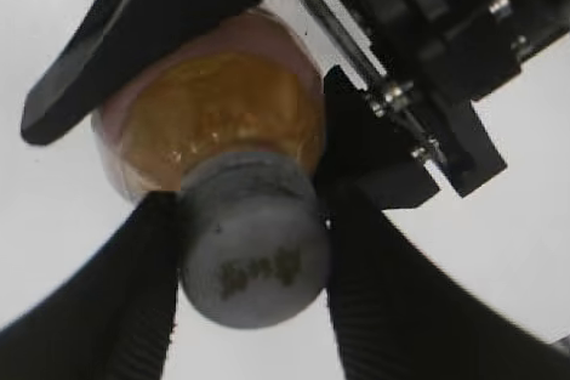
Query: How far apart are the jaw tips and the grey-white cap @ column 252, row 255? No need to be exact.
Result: Around 0.02 m to the grey-white cap @ column 252, row 255.
